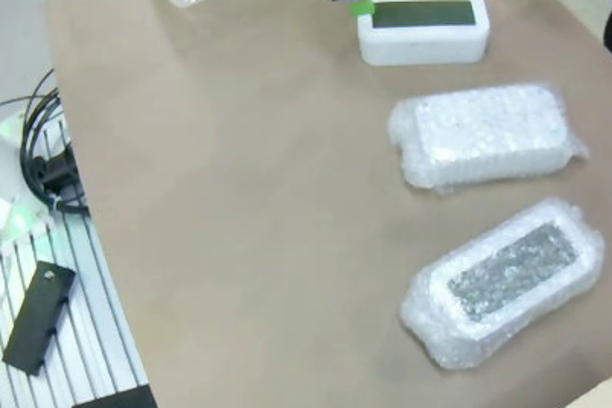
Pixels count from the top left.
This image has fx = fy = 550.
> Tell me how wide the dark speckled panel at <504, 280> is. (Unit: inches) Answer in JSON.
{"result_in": 1.5}
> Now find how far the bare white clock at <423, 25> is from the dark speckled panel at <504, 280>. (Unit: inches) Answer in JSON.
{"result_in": 11.2}
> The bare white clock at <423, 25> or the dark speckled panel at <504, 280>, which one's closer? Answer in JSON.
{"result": "dark speckled panel"}
